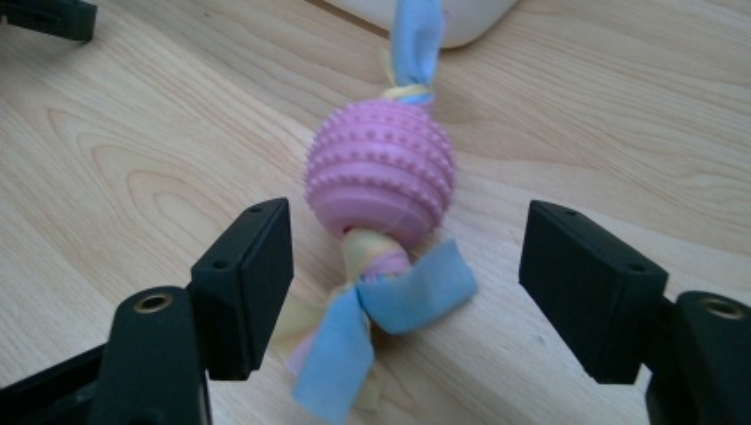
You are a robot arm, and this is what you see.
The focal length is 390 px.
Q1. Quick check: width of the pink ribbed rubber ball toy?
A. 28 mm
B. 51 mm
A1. B. 51 mm

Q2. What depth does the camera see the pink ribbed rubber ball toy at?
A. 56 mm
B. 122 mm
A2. B. 122 mm

